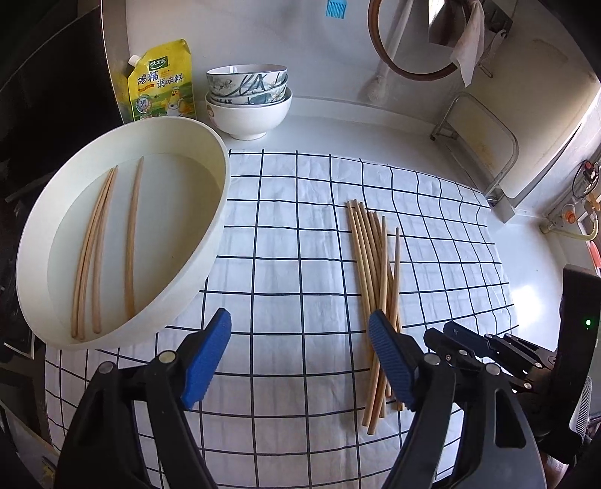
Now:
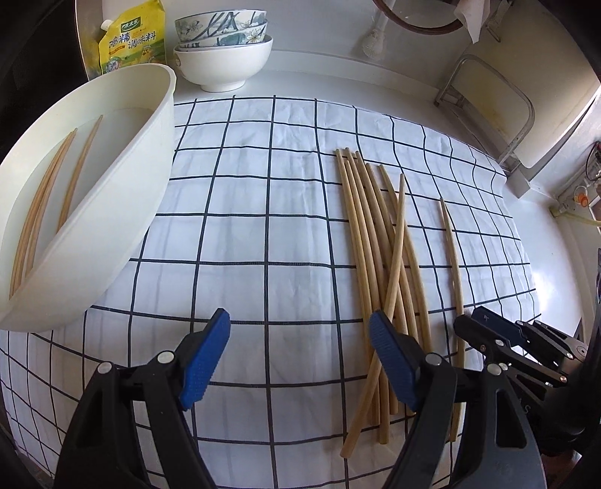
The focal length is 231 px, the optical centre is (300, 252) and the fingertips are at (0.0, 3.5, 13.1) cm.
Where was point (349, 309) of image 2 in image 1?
[357, 324]
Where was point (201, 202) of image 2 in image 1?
[249, 248]
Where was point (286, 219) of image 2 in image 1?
[313, 262]
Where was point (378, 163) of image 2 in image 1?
[378, 211]
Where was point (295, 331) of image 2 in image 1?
[322, 338]
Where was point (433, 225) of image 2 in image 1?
[420, 260]
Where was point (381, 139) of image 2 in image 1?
[382, 188]
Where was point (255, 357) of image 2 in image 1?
[296, 356]
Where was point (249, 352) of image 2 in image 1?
[291, 353]
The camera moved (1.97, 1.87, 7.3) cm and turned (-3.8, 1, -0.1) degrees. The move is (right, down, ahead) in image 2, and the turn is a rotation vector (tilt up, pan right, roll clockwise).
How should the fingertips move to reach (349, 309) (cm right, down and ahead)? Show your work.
Match in image 1: (357, 324)
Lens distortion: small
Corrected for the turn = (357, 324) rotated by (3.8, -1, 0.1) degrees = (352, 307)
Disparity in x = 352 − 349 = 3 px, too small to triangulate
Estimated depth ≈ 15.0 cm
Right of the camera ≈ 3.4 cm
Down from the camera ≈ 3.9 cm
Offset = (right, down, depth) − fingertips = (3.4, 3.9, 15.0) − (0.0, 3.5, 13.1) = (3.4, 0.4, 1.9) cm
Would closing now pinch that exact spot? no
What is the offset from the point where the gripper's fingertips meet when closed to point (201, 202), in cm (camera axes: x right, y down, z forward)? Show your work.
Match in image 1: (249, 248)
Lens distortion: too large to triangulate
Estimated depth ≈ 16.6 cm
Right of the camera ≈ -7.7 cm
Down from the camera ≈ -3.9 cm
Offset = (right, down, depth) − fingertips = (-7.7, -3.9, 16.6) − (0.0, 3.5, 13.1) = (-7.7, -7.4, 3.5) cm
Would closing now pinch that exact spot? no
